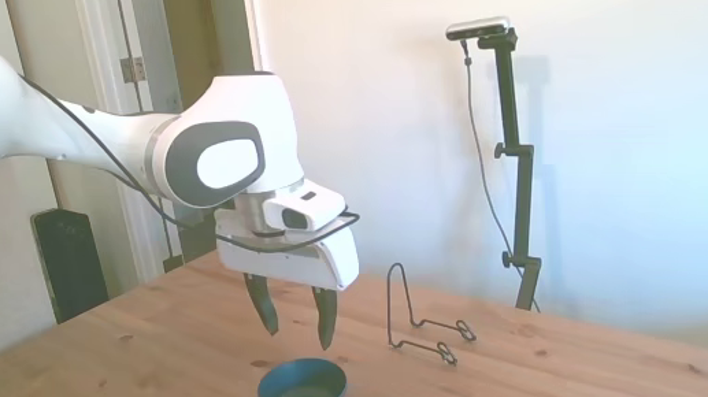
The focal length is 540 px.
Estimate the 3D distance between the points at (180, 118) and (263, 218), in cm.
14.3
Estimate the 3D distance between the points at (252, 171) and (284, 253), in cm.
12.8
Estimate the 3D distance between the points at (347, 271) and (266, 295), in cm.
15.2
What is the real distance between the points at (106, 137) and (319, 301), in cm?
30.5
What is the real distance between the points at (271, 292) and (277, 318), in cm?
4.0
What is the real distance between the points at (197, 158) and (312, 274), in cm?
19.8
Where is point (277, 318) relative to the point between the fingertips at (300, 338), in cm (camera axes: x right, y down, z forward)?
-3.1, -2.1, 2.4
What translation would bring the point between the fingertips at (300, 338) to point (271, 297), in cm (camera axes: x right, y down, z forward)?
-3.8, -5.0, 1.3
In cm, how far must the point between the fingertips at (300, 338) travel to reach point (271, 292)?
7.0
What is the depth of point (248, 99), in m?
0.561
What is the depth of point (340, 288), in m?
0.600
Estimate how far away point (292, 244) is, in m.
0.625
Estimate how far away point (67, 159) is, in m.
0.562
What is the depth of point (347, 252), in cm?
59.7
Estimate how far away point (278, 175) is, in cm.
59.4
